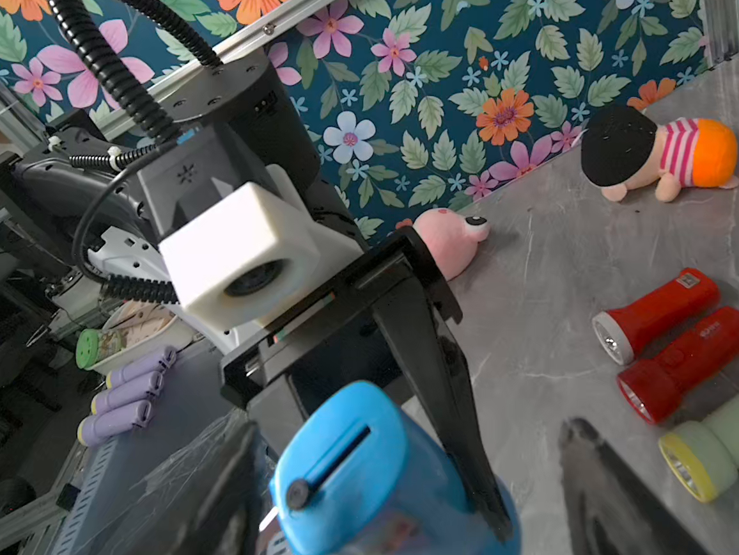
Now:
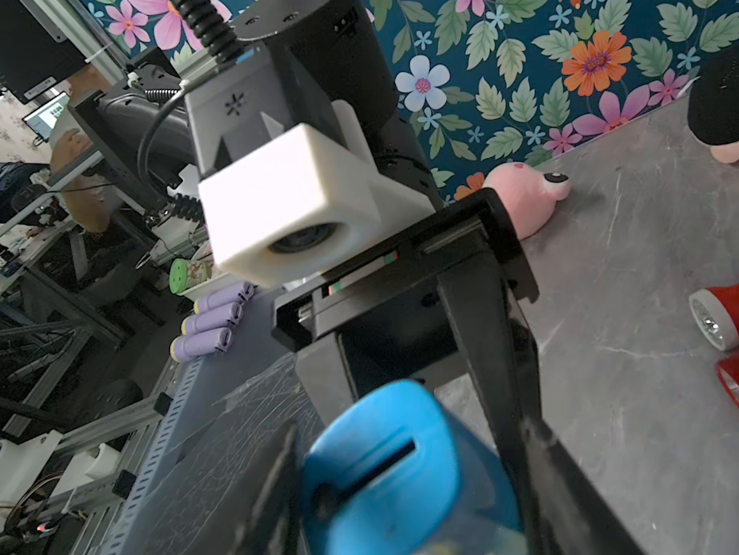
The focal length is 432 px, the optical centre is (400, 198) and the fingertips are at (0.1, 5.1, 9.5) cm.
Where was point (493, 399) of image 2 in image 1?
[433, 402]
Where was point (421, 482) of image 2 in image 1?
[377, 457]
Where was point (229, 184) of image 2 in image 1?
[187, 238]
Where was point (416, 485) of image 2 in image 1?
[373, 461]
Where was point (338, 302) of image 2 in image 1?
[283, 348]
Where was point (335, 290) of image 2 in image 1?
[280, 338]
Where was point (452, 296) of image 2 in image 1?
[387, 320]
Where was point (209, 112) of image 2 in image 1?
[162, 183]
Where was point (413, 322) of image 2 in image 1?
[354, 358]
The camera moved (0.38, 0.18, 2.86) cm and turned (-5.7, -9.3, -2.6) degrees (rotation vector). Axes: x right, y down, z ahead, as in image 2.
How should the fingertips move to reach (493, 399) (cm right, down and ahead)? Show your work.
In image 1: (433, 402)
Lens distortion: small, but non-square pixels can throw off triangulation
Estimated depth ≈ 12.1 cm
Right of the camera ≈ 2.6 cm
Down from the camera ≈ 5.3 cm
From the fingertips = (right, down, depth) − fingertips = (2.6, 5.3, 12.1) − (0.1, 5.1, 9.5) = (2.5, 0.2, 2.6) cm
Between the fingers? no
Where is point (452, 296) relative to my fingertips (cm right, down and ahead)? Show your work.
In image 1: (387, 320)
Lens distortion: small, but non-square pixels can throw off triangulation
Estimated depth ≈ 14.2 cm
Right of the camera ≈ 1.7 cm
Down from the camera ≈ 3.0 cm
From the fingertips = (right, down, depth) − fingertips = (1.7, 3.0, 14.2) − (0.1, 5.1, 9.5) = (1.6, -2.1, 4.7) cm
Between the fingers? no
